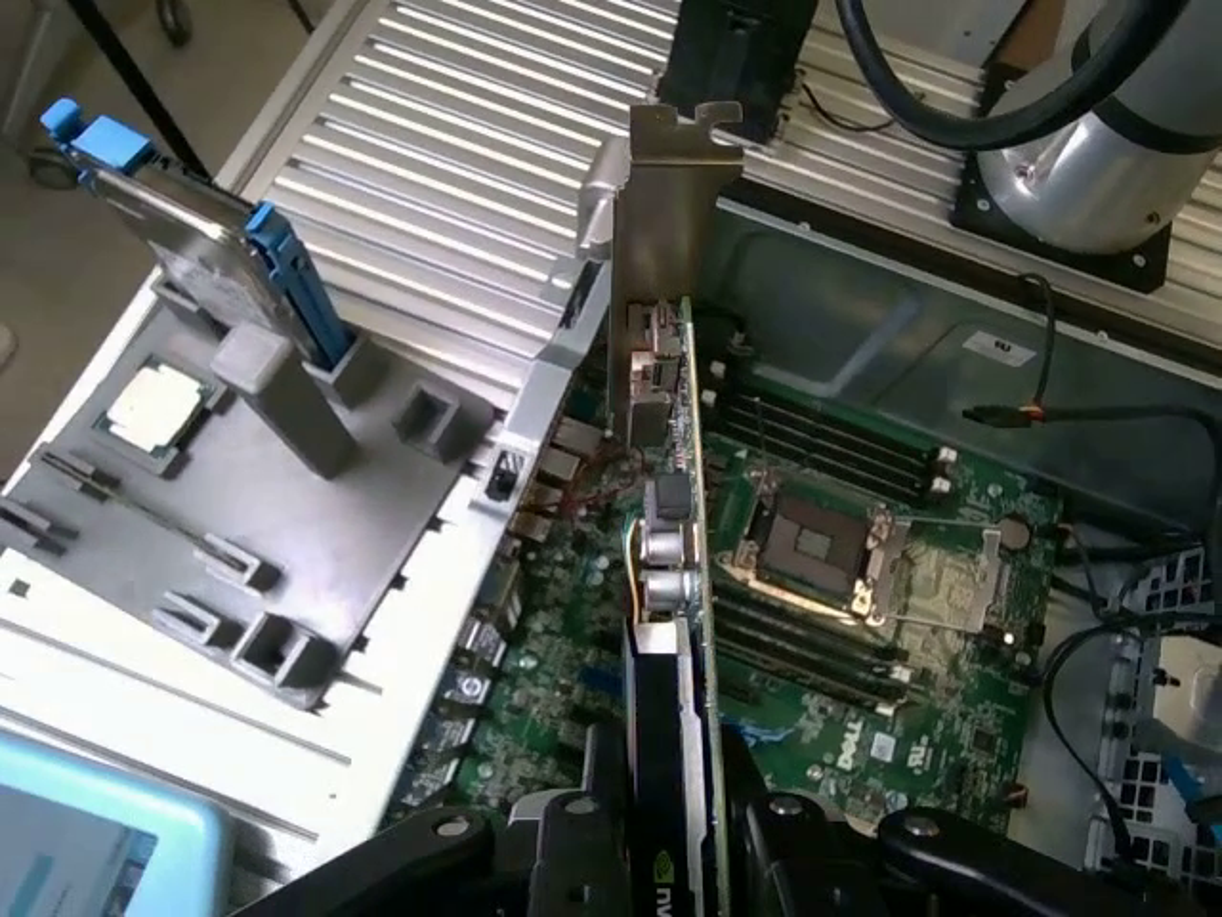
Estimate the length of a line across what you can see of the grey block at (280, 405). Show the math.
Actual size ≈ 2.9 cm
Edge pixels: (265, 421), (310, 377)
Size in pixels = √((310 - 265)² + (421 - 377)²) = 63 px
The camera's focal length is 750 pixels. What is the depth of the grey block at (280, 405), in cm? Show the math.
Depth = focal length × actual size / size in pixels = 750 × 2.9 / 63 = 34.5 cm
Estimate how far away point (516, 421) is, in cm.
29.1
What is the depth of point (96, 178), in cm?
33.6
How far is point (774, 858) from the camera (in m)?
0.087
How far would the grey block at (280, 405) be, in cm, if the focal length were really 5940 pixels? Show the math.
Depth = focal length × actual size / size in pixels = 5940 × 2.9 / 63 = 273.4 cm
